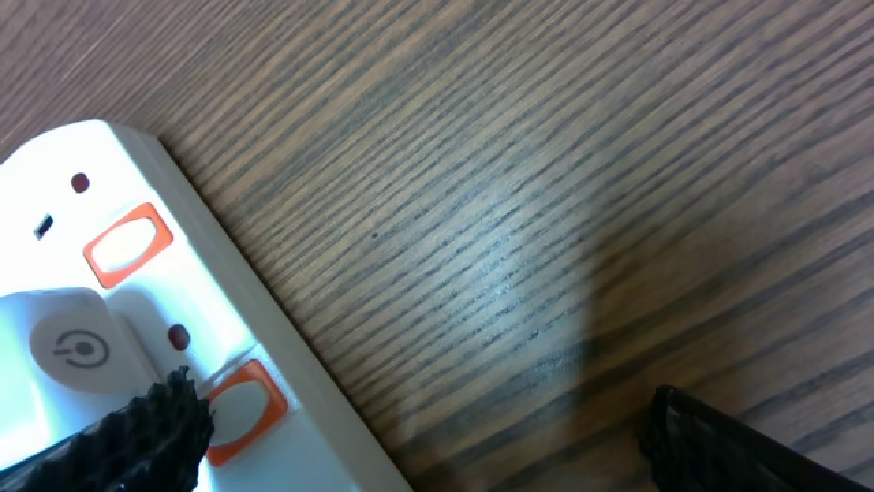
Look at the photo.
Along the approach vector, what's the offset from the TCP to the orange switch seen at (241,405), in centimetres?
In the pointing direction, the distance still to close between the jaws and the orange switch seen at (241,405) is 0.7 centimetres.
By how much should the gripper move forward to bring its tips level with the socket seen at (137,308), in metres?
In the pointing direction, the distance still to close between the jaws and the socket seen at (137,308) is 0.024 metres.
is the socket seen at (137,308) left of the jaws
yes
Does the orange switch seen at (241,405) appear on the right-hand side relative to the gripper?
no
